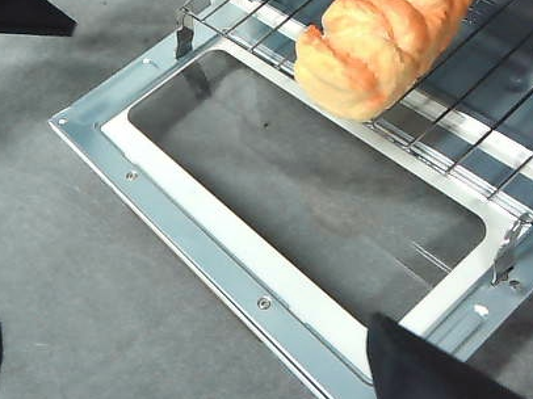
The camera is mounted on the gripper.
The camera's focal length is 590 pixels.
Shift the hand to face the loaf located at (385, 33): how much over and up or down (meters)? No need to be exact.

Go 0.10 m right and 0.04 m up.

In this wrist-cam shot, is the oven located at (428, 214) right of the fingers? Yes or no?

Yes

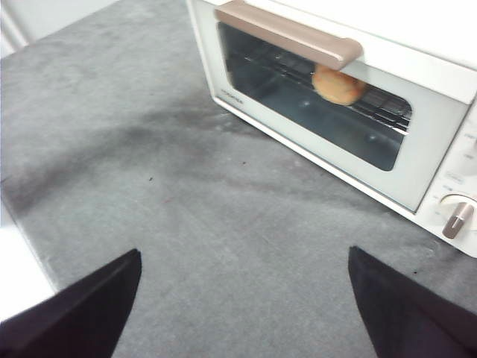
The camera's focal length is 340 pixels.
Shift the hand to face the golden-orange bread located at (340, 89): how much over and up or down (meters)? No need to be exact.

Go 0.09 m right and 0.03 m up.

In this wrist-cam shot, is the oven located at (403, 97) right of the fingers? Yes or no?

Yes

